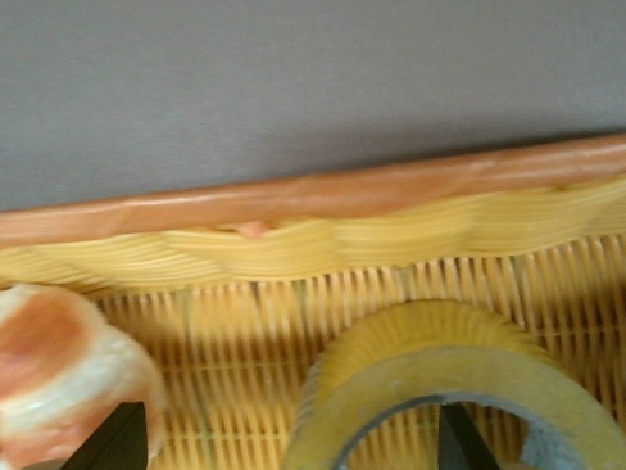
Say how the jaws should travel, in their own frame, to arrive at the croissant. Answer in a sentence.
Answer:
Move 8.3 centimetres to the left, 2.9 centimetres up and 0.2 centimetres back.
From the wrist camera, does the tape show up left or right of the gripper? Tell me briefly.
Answer:
right
camera view, up or down, to get the fingers pointed at the basket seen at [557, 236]
Answer in a sentence.
Answer:
I'd say up.
sideways move needed to align with the basket? Tell me briefly.
Answer:
Roughly 9.4 centimetres to the right.
